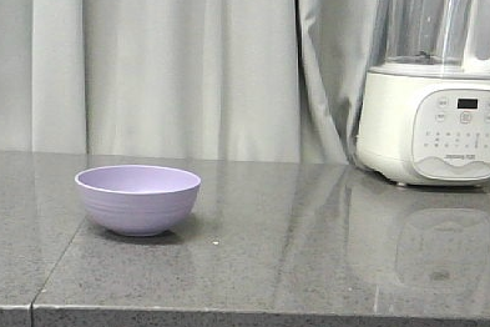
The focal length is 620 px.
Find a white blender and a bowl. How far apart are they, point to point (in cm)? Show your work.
White blender: pixel (437, 116), depth ≈ 89.1 cm
Bowl: pixel (131, 200), depth ≈ 60.9 cm
Difference across the image ≈ 41.5 cm
Depth difference = 89.1 - 60.9 = 28.2 cm
Distance = √(difference across the image² + depth difference²) = √(41.5² + 28.2²) = 50.2 cm
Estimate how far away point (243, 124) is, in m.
1.111
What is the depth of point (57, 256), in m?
0.595
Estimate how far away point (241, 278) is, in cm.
56.2
